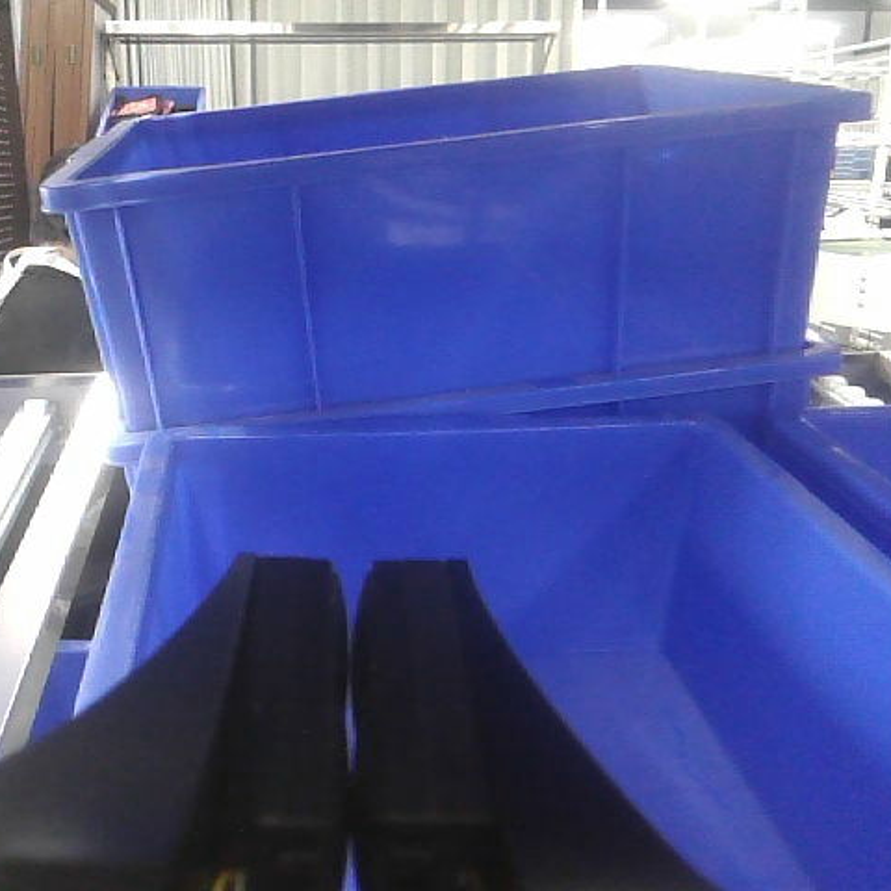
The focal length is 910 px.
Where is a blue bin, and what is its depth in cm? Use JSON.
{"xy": [374, 249], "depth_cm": 52.5}
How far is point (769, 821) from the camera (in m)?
0.48
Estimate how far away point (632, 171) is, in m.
0.52
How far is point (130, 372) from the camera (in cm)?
55.0
